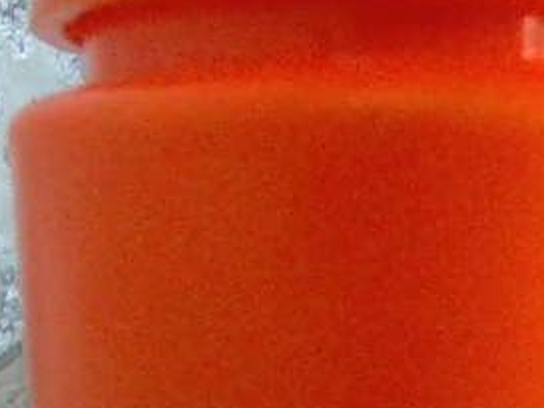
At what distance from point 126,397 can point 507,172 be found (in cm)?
2.7

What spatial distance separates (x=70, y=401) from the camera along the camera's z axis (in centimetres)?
5.3

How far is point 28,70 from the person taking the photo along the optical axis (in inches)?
20.30

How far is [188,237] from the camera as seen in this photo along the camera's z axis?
0.153 ft

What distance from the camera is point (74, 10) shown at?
0.184 feet

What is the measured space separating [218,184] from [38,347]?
0.065 ft

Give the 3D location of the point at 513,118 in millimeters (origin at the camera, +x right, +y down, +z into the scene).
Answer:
(13, -5, 43)

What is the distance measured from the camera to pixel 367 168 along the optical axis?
0.142 feet

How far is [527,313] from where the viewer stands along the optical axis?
0.141 feet

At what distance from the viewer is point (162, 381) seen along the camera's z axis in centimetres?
4.8

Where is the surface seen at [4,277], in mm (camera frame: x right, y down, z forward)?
(-171, 50, 539)

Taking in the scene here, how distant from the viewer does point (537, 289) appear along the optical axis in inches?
1.69

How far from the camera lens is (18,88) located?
0.513 meters

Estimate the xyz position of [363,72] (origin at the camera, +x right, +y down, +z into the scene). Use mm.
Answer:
(5, -7, 45)

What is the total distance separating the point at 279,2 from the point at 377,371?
0.022m

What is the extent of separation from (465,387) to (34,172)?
3.1cm
